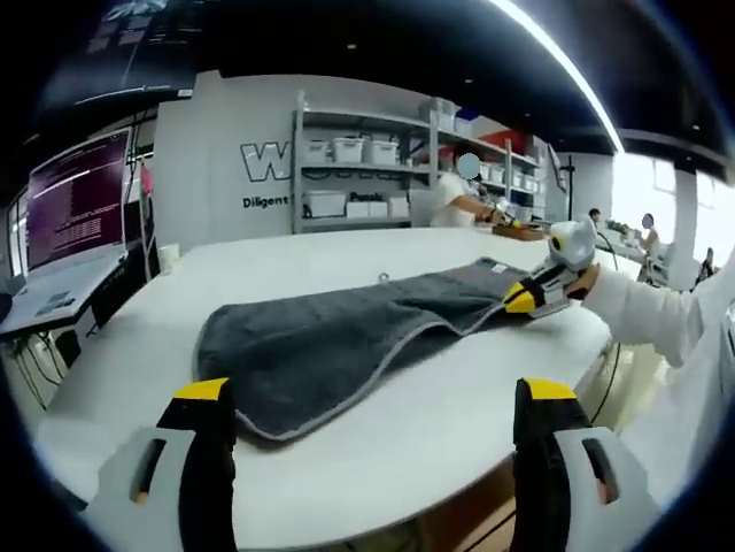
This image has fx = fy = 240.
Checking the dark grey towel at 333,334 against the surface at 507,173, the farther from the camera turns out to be the surface at 507,173.
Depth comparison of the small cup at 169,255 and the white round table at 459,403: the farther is the small cup.
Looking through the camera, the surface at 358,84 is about 2503 mm away.
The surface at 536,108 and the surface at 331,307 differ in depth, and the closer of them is the surface at 331,307.
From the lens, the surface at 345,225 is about 2916 mm away.
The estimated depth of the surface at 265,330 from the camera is 314 mm.
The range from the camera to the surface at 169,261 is 553 mm.
